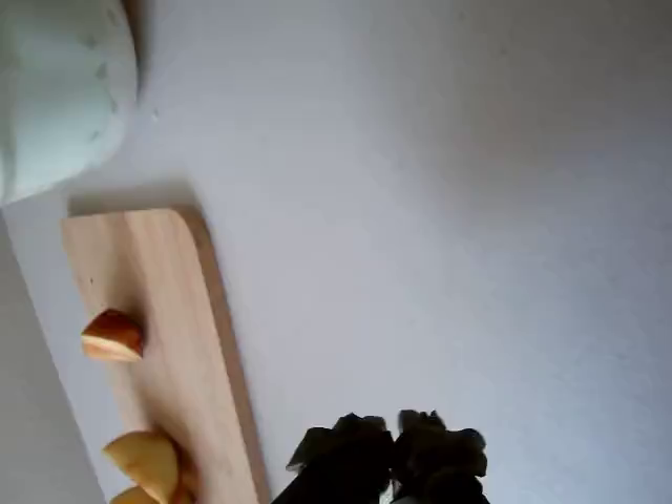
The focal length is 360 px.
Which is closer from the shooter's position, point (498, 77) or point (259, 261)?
point (498, 77)

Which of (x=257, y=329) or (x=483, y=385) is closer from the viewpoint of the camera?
(x=483, y=385)

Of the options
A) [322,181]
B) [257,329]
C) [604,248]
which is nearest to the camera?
[604,248]

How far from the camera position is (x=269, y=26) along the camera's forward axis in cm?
11.9

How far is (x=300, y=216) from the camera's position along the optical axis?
5.45 inches

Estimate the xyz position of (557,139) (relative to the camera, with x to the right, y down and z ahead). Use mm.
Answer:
(60, -33, 87)

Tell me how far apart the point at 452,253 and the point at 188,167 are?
0.119 m

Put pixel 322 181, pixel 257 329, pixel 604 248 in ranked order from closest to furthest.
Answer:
1. pixel 604 248
2. pixel 322 181
3. pixel 257 329

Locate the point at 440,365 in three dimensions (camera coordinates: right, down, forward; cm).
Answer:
(4.6, 3.1, 12.6)

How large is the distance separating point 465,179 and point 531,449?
0.089 metres

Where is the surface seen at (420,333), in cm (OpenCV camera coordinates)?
(4.0, 2.0, 12.6)

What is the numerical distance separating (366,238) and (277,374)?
3.50 inches

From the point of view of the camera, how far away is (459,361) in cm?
12.2

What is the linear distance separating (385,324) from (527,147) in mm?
70

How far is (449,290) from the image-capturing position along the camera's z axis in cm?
11.5

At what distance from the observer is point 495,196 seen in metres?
0.099

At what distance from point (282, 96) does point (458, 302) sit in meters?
0.090

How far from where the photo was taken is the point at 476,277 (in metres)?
0.109

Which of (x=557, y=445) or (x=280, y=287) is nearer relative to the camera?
(x=557, y=445)

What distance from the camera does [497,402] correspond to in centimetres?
11.9

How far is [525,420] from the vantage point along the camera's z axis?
116mm

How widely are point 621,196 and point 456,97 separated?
0.046m

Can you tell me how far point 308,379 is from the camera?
0.168 metres
